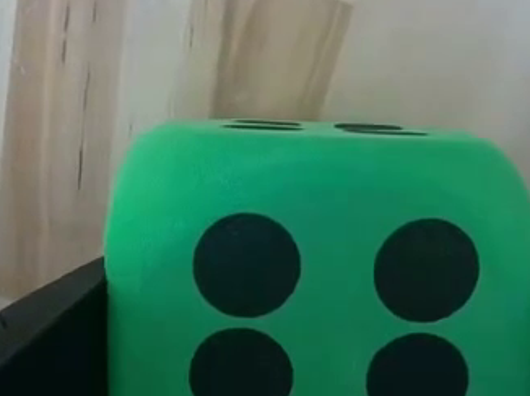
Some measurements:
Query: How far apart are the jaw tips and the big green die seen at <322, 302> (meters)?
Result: Distance is 0.028 metres.
